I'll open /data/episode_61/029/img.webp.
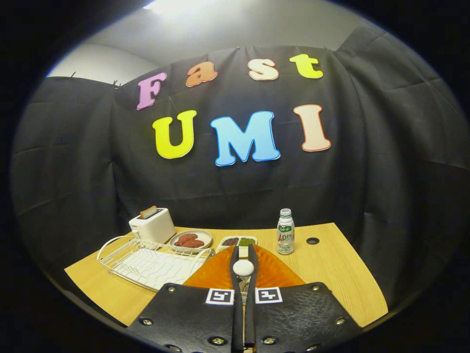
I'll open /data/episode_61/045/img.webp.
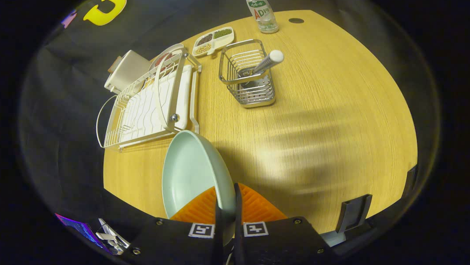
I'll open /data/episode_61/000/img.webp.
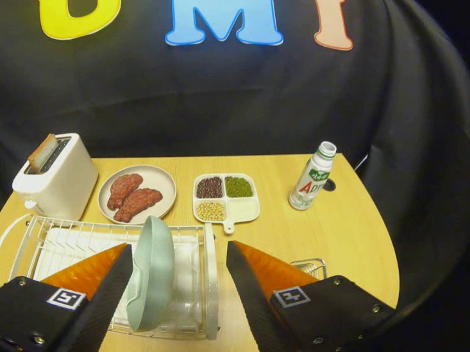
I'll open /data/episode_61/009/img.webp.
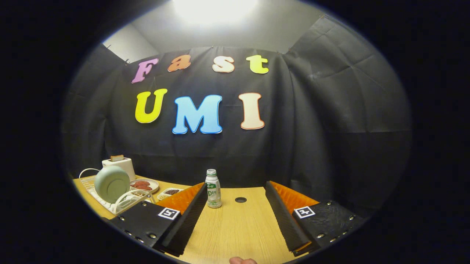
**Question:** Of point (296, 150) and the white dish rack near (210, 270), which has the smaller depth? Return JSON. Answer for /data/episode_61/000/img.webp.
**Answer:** {"value": "white dish rack near (210, 270)"}

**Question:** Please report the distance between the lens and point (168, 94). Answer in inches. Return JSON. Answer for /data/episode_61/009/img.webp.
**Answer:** {"value_in": 28.5}

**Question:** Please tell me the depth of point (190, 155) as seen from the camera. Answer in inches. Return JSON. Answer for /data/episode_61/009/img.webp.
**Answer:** {"value_in": 28.7}

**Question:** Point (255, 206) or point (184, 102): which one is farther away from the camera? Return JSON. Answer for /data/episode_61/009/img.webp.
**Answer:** {"value": "point (184, 102)"}

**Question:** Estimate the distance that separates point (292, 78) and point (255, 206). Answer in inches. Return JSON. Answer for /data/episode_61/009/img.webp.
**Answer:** {"value_in": 39.7}

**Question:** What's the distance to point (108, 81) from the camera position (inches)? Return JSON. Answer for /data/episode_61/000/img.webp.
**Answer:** {"value_in": 17.8}

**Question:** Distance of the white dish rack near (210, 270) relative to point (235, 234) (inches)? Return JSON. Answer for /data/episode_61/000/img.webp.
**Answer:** {"value_in": 7.7}

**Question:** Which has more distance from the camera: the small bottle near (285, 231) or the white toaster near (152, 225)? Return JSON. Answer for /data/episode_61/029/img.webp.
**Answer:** {"value": "white toaster"}

